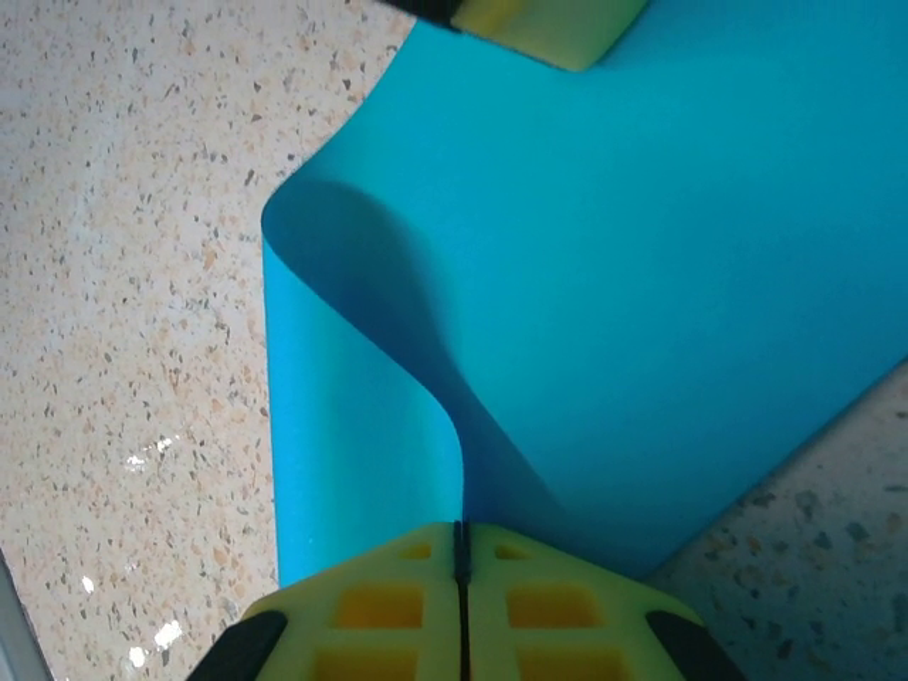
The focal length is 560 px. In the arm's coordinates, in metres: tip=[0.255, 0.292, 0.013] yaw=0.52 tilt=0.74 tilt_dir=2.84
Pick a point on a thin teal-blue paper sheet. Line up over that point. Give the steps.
Thin teal-blue paper sheet: pixel (569, 301)
Spot straight below the gripper: (475, 546)
Gap right in the image ≈ 0.019 m
Gap up in the image ≈ 0.041 m
Image right, in the arm's axes = (cos(yaw), sin(yaw)) = (cos(0.52), sin(0.52)) = (0.868, 0.497)
Image up, in the arm's axes = (-sin(yaw), cos(yaw)) = (-0.497, 0.868)
Move = gap right × image right + gap up × image up = 0.019 × (0.868, 0.497) + 0.041 × (-0.497, 0.868) = (-0.004, 0.045) m
New position = tip + move = (0.255, 0.292) + (-0.004, 0.045) = (0.251, 0.337) m
Distance to move = √((-0.004)² + 0.045²) = 0.045 m
Already lined up (within 0.02 m)? 0.045 ≥ 0.02, so no
